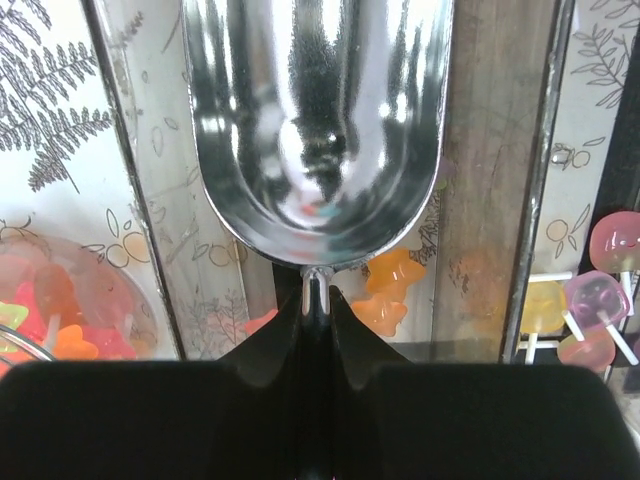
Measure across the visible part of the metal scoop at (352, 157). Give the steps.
True span ~ 6.6 cm
Endpoints: (198, 157), (438, 157)
Apparent span = 438 - 198 = 240 px
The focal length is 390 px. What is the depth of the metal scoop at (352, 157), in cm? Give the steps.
Depth = focal length * true span / apparent span = 390 * 6.6 / 240 = 10.7 cm
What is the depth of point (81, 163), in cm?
13.5
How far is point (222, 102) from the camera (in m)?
0.107
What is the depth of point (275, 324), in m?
0.104
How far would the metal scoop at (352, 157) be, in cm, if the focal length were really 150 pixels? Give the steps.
Depth = focal length * true span / apparent span = 150 * 6.6 / 240 = 4.1 cm
